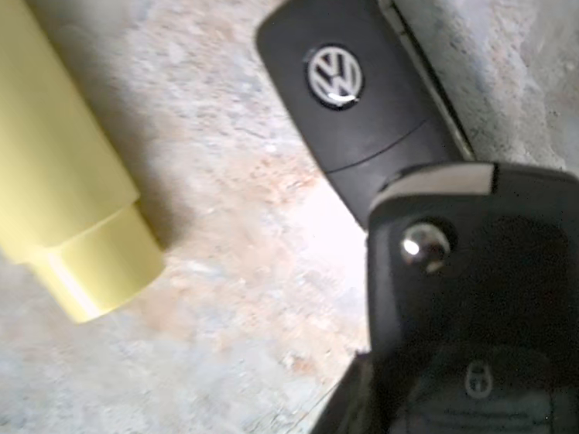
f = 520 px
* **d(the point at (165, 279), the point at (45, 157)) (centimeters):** 4.5
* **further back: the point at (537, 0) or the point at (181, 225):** point at (181, 225)
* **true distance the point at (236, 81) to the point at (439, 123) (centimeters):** 5.9
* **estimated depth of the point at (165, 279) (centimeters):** 18.0
